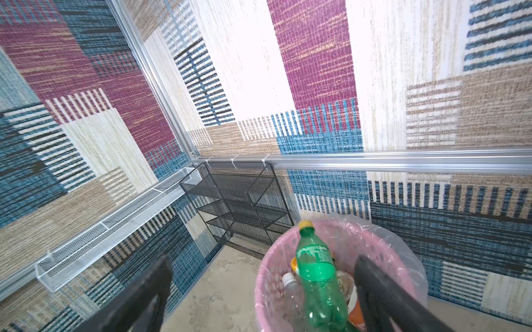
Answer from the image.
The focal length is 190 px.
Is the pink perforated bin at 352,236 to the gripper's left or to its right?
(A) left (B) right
B
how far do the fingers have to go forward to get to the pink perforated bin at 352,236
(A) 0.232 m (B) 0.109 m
A
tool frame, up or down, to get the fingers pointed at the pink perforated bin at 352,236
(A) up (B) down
B
